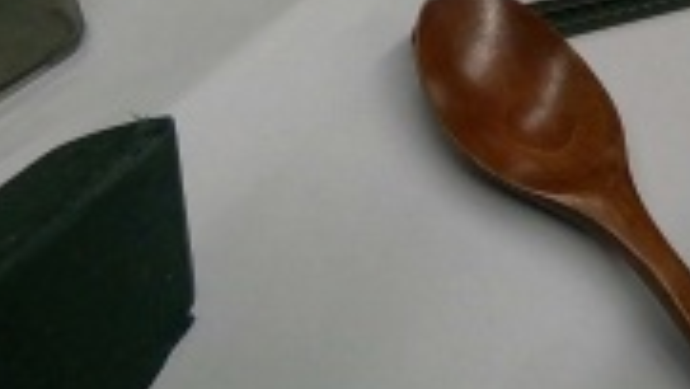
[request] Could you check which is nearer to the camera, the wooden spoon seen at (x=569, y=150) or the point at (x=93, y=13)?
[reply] the wooden spoon seen at (x=569, y=150)
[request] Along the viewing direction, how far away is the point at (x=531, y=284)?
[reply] ~0.173 m
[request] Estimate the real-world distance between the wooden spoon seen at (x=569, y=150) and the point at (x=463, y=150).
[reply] ~0.024 m
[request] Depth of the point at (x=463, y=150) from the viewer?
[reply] ~0.185 m
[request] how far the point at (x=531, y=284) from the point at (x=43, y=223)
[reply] ~0.121 m
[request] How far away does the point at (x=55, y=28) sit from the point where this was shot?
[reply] ~0.212 m
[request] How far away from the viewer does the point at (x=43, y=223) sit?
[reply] ~0.071 m
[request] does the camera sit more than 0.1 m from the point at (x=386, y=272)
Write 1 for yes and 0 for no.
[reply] 1
